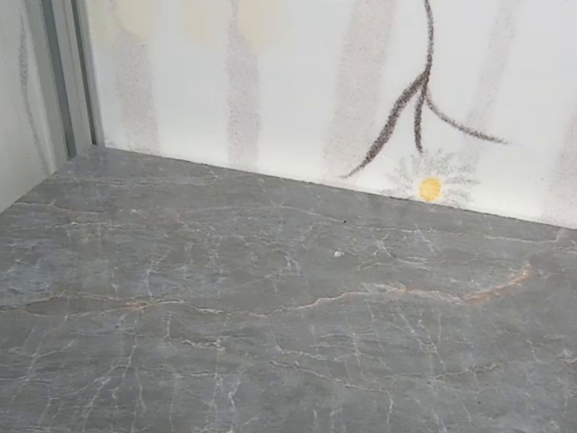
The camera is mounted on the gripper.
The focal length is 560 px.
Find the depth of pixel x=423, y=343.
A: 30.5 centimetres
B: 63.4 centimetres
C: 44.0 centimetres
A

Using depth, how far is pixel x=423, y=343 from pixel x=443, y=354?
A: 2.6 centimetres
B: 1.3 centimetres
B

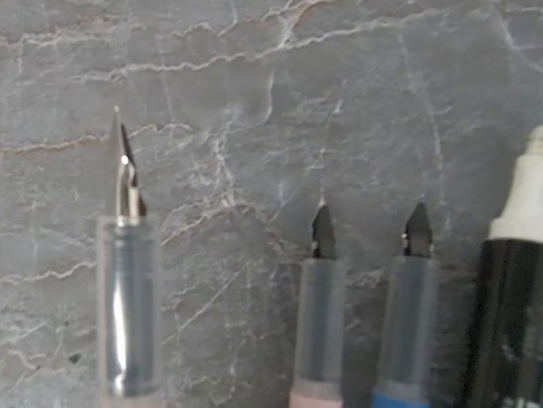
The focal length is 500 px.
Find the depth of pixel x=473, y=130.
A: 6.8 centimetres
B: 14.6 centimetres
B

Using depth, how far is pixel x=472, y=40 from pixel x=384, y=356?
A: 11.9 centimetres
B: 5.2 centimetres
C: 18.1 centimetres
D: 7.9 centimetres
D

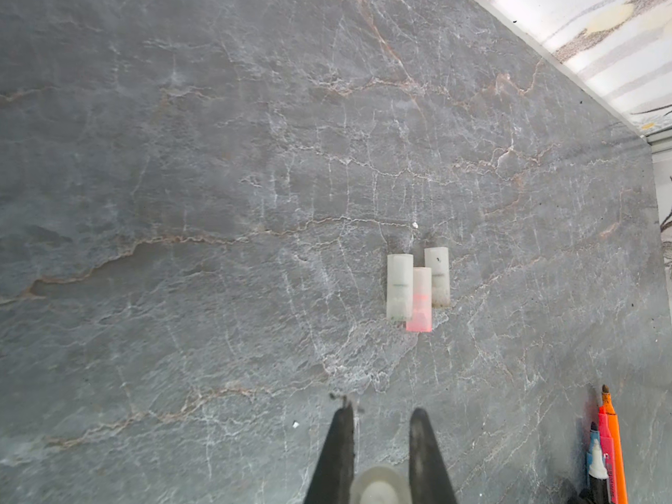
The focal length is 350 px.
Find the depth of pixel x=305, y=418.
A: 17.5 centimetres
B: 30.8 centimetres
A

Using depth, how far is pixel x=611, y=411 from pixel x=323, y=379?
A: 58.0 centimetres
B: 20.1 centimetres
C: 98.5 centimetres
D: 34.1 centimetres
D

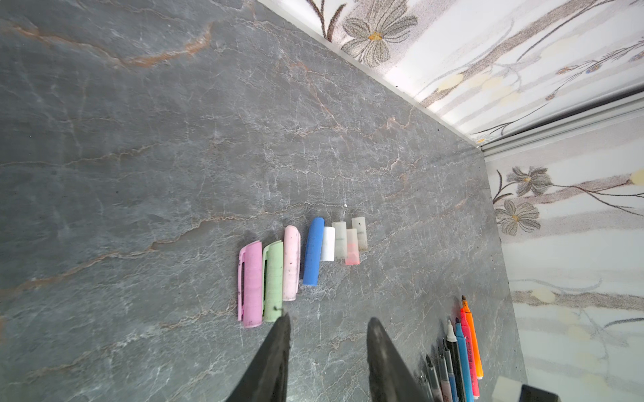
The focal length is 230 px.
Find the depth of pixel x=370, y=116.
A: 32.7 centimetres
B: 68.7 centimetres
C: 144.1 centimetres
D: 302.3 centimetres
A

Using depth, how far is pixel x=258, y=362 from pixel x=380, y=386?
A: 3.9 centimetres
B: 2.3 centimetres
A

